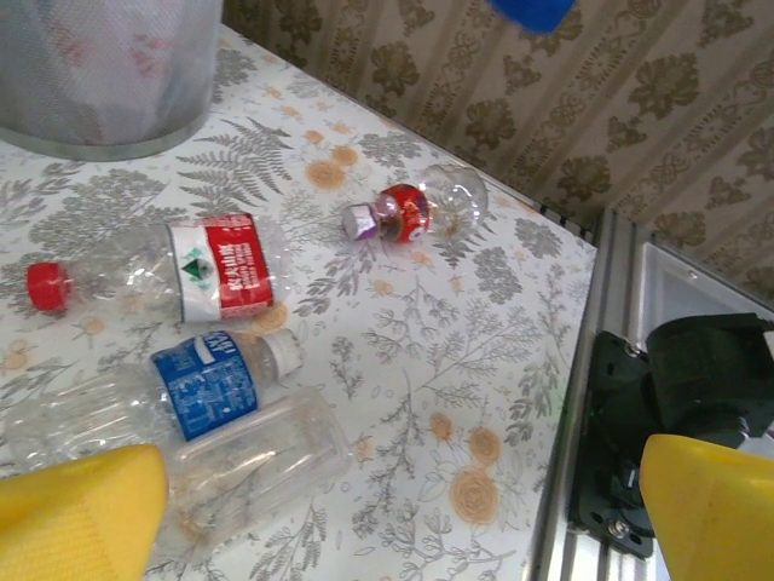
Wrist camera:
Which has less clearance from the photo's bottom edge, the small red-label bottle at pixel (405, 212) or the blue-label bottle at pixel (206, 381)?
the blue-label bottle
A helper must lay a rope straight from the camera to one object. Which requires the longest rope, the blue-label bottle at pixel (206, 381) or the small red-label bottle at pixel (405, 212)?
the small red-label bottle
Suppose the small red-label bottle at pixel (405, 212) and the blue-label bottle at pixel (206, 381) swapped spots. In the image, which side of the blue-label bottle at pixel (206, 381) would the small red-label bottle at pixel (405, 212) then be on: right or left?
left
To move the blue-label bottle at pixel (206, 381) to the centre of the picture, should it be slid left or right?
right
Turn the image a quarter turn anticlockwise: which of the blue-label bottle at pixel (206, 381) or the small red-label bottle at pixel (405, 212) is then nearer the right-hand edge?
the blue-label bottle
